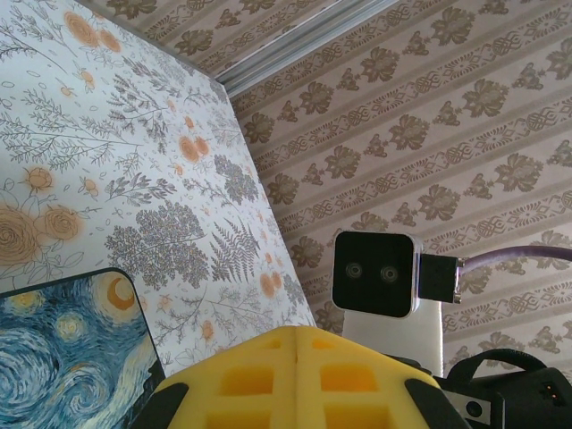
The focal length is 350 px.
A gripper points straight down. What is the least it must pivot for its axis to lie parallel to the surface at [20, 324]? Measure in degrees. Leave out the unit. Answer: 89
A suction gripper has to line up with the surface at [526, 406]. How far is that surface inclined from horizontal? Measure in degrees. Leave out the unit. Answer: 80
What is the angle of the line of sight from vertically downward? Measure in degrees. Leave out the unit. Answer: 70
